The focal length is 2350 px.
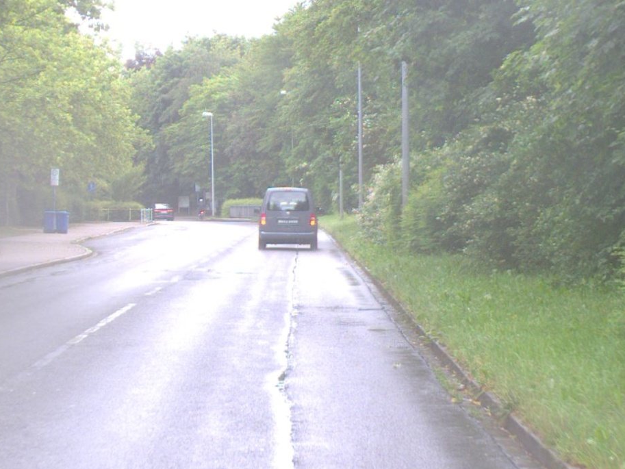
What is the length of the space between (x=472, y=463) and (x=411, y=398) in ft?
12.9

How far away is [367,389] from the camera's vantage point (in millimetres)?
17903

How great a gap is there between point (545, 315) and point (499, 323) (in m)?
0.42

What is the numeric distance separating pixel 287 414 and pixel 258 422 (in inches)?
32.0

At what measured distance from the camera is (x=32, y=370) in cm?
1942

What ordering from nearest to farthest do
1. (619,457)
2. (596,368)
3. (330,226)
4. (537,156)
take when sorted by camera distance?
(619,457)
(596,368)
(537,156)
(330,226)

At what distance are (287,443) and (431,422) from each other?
155cm

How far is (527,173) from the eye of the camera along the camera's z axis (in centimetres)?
2876

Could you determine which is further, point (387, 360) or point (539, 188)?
point (539, 188)

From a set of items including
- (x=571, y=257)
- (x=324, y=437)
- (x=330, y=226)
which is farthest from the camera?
(x=330, y=226)

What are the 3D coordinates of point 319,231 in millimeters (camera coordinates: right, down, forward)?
(189, -88, 67937)

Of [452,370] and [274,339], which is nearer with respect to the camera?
[452,370]

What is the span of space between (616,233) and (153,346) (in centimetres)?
566

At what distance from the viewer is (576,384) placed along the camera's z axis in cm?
1474

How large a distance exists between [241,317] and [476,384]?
9.56m

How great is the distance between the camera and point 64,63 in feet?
216

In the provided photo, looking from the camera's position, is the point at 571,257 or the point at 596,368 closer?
the point at 596,368

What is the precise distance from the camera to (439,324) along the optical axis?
83.0 feet

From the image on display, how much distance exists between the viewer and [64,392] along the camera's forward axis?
56.6ft

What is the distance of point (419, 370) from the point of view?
20049 mm

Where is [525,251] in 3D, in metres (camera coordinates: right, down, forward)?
(2.86, 0.23, 31.71)

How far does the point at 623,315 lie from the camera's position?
19.6 m

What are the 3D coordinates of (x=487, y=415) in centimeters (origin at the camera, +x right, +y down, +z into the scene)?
(119, 122, 1599)
